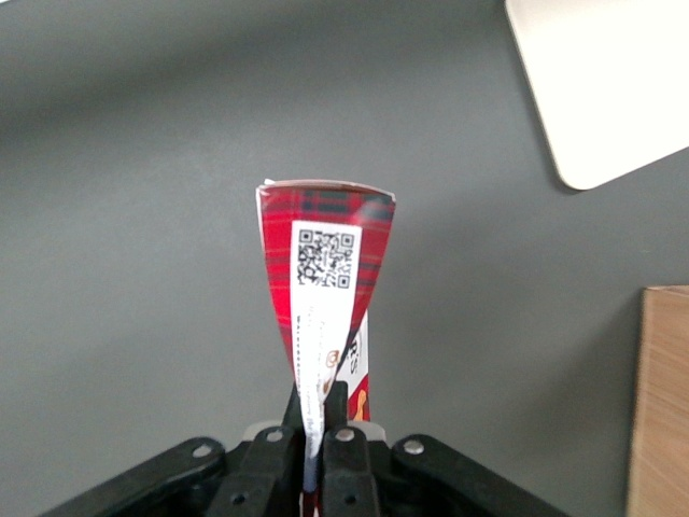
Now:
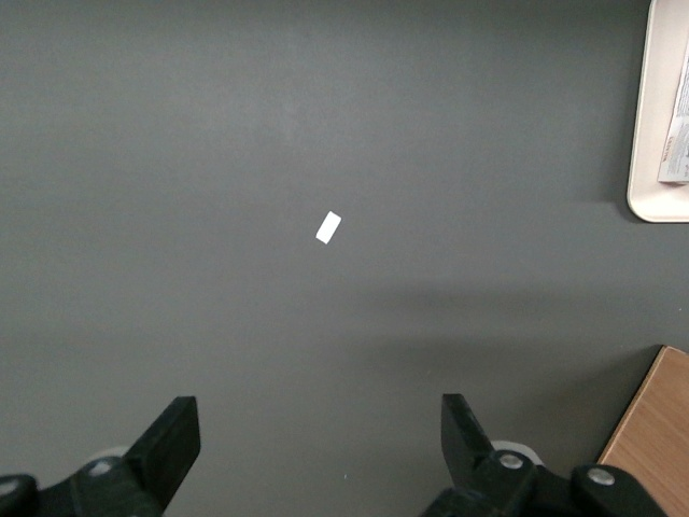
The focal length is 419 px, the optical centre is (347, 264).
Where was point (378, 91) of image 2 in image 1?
[298, 174]
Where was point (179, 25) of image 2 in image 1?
[78, 190]
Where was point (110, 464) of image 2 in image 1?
on the gripper
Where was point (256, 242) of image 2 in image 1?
[243, 360]
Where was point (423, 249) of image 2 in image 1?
[401, 298]
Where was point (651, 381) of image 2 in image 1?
[649, 325]
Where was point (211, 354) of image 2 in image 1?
hidden
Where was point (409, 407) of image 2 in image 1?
[451, 444]
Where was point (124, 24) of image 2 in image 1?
[21, 211]
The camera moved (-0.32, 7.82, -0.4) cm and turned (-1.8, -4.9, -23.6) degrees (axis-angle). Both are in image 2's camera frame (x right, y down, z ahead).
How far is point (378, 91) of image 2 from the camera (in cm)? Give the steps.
Match in image 1: (298, 174)
Lens distortion: small
Corrected for the turn = (298, 174) rotated by (1.8, 4.9, 23.6) degrees = (376, 156)
Parallax in y = 156 - 91 = 65 px
Pixels from centre = 156 - 264 = -108 px
Depth = (focal length × move down - pixels from centre × move ahead) / parallax = (419 × 7.82 - (-108) × (-0.4)) / 65 = (3276.58 - 43.2) / 65 = 3233.38 / 65 = 49.7 cm
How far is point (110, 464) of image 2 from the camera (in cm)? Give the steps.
Match in image 1: it moves with the camera, so can't triangulate
Depth by eye ≈ 10.5 cm
